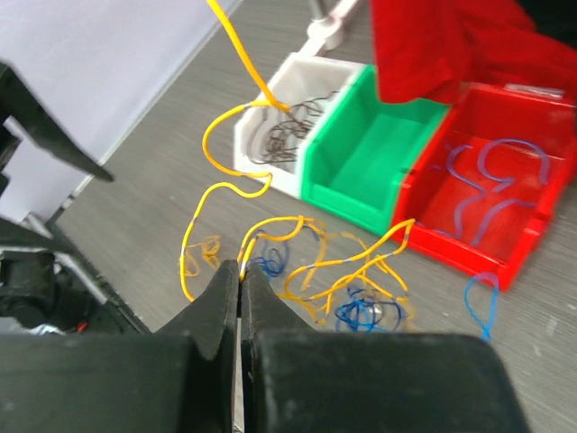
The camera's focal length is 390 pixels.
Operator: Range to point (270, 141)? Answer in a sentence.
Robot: Point (270, 141) has a depth from the camera of 56.9 centimetres.
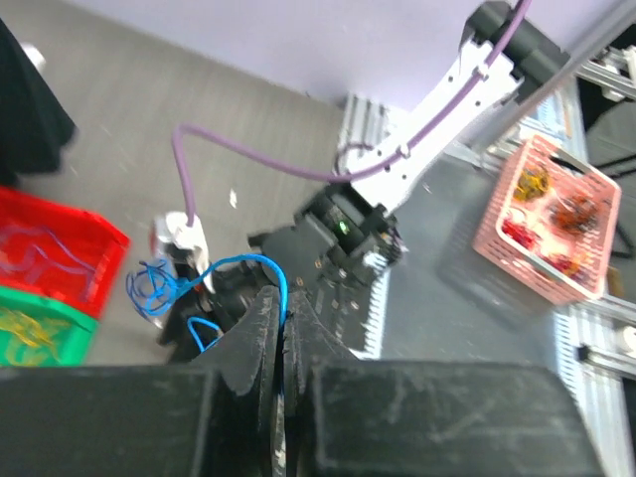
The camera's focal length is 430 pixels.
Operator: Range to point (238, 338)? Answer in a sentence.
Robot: Point (238, 338) has a depth from the camera of 9.4 centimetres.
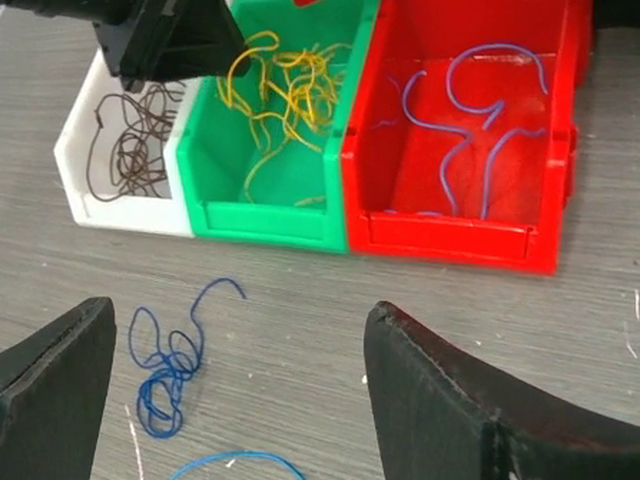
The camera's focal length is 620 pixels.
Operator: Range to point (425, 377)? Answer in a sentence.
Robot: Point (425, 377) has a depth from the camera of 10.2 centimetres.
